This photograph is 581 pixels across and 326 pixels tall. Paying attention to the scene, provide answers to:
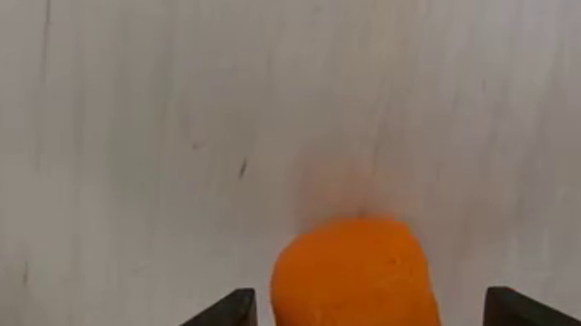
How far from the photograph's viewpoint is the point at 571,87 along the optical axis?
0.359ft

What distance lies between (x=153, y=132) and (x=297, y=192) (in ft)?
0.113

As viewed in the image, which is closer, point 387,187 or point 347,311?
point 347,311

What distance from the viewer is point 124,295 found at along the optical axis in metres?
0.134

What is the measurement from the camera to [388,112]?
115 millimetres

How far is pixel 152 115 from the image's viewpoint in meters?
0.121

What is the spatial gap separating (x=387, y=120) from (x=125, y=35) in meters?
0.058

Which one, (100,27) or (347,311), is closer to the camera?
(347,311)

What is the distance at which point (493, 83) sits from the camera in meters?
0.111

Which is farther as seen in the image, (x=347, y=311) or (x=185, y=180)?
(x=185, y=180)

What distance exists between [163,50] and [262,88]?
0.072ft

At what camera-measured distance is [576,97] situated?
110mm

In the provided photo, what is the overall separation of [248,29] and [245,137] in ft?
0.074

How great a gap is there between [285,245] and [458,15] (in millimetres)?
62

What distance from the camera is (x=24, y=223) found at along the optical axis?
0.132 m

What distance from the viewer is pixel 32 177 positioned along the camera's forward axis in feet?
0.421

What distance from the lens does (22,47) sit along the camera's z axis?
120 mm

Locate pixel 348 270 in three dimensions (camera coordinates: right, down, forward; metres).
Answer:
(0.011, 0.021, 0.101)

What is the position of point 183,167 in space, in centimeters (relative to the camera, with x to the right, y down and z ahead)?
(-2.4, 0.1, 12.3)

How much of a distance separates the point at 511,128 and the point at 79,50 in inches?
3.67

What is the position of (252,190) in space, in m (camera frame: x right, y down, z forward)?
(-0.009, 0.006, 0.123)
